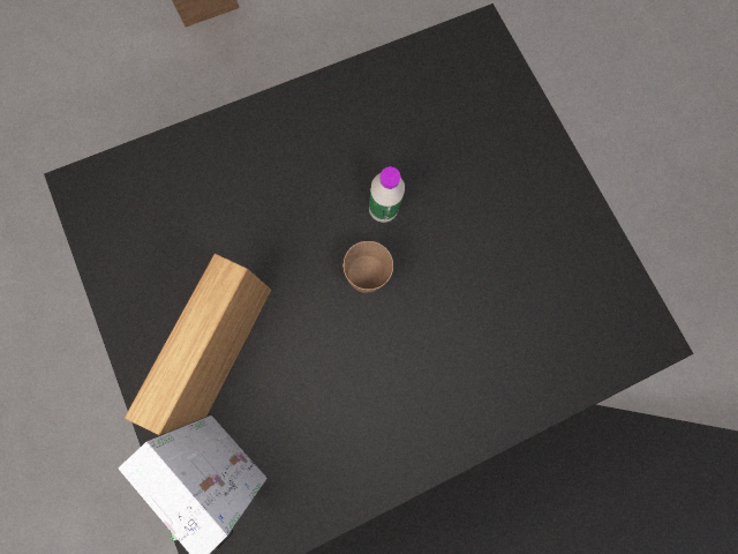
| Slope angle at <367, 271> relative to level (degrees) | 0 |
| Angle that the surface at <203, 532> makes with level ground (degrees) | 0 |
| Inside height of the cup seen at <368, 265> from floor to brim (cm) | 7.0 |
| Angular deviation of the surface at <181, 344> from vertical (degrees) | 90 |
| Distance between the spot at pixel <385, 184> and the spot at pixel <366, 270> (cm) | 16.9 |
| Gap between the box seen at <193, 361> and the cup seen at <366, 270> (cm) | 12.6 |
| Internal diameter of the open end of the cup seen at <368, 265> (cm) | 7.6 |
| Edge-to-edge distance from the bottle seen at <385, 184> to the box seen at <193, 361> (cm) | 21.8 |
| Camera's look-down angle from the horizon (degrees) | 79 |
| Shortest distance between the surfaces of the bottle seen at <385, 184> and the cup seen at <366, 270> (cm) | 6.0 |
